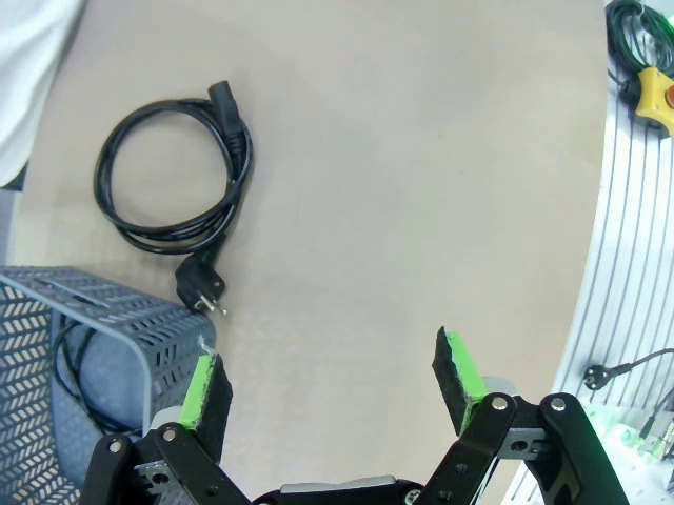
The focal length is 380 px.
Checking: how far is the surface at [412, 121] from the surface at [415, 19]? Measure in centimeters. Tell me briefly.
Straight line: 10.3 centimeters.
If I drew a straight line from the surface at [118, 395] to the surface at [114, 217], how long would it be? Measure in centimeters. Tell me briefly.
Looks like 18.0 centimeters.
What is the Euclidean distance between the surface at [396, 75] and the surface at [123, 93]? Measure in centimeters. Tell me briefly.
Just about 26.9 centimeters.
